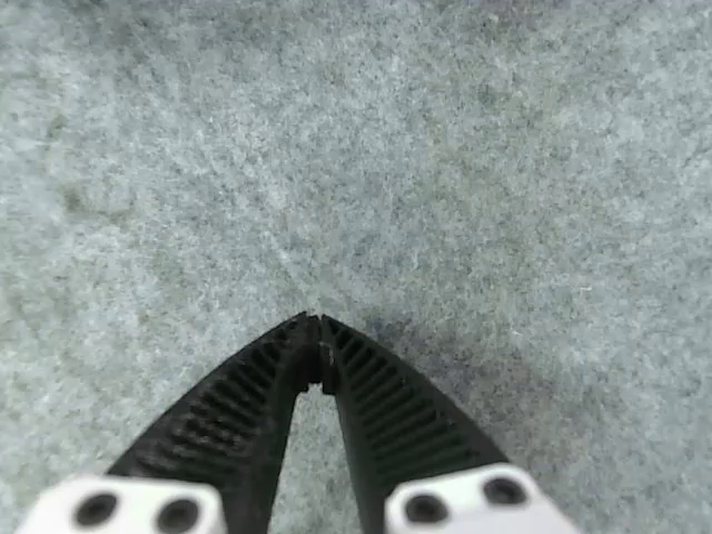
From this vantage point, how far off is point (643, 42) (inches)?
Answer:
5.4 in.
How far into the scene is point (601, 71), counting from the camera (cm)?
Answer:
13.7 cm.
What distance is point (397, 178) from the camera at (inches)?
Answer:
5.4 in.
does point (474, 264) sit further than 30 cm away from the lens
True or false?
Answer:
False.
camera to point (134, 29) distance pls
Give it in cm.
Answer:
14.0 cm.
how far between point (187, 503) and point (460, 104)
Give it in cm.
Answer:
11.4 cm.
